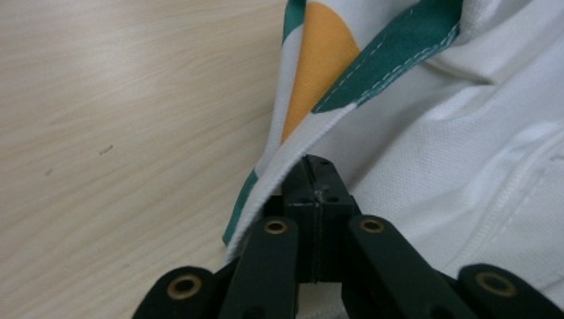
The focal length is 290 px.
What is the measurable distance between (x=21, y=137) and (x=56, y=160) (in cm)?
3.1

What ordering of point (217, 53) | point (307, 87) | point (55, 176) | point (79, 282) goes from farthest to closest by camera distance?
point (217, 53)
point (55, 176)
point (79, 282)
point (307, 87)

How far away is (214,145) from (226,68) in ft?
0.255

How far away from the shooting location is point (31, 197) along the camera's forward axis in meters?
0.171

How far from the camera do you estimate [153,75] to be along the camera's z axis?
0.229 meters

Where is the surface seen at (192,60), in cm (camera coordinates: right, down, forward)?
(-7.5, -8.3, 24.1)

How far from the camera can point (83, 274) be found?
0.153m

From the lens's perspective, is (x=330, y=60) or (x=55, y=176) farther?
(x=55, y=176)

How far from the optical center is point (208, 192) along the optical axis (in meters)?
0.180

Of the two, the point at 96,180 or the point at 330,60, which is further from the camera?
the point at 96,180

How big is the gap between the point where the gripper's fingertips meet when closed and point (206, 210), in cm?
8.5

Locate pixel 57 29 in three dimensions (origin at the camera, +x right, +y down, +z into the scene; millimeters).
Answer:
(-189, -110, 242)

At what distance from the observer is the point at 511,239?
0.549ft

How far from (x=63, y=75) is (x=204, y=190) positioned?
15.1 centimetres

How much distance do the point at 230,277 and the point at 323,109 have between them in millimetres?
57

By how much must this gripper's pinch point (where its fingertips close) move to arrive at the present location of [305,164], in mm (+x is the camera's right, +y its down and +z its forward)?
(0, -6, 5)

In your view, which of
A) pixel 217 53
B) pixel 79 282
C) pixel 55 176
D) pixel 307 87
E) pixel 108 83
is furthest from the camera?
pixel 217 53

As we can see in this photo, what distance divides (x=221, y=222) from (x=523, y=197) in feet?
0.598

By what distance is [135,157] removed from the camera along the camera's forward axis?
0.621 ft

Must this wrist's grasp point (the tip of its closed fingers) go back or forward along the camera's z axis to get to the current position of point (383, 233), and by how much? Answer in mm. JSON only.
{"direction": "back", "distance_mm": 44}

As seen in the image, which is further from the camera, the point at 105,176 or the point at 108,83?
the point at 108,83

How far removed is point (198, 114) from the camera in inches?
8.36

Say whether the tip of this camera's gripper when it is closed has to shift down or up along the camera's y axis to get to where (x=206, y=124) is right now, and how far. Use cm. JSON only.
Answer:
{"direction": "up", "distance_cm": 3.3}

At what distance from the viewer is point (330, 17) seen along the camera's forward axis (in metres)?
0.107

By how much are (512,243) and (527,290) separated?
5.75 inches

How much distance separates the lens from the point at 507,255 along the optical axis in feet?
0.538

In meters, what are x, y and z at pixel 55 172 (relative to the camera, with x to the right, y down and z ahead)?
(-0.143, 0.008, 0.180)
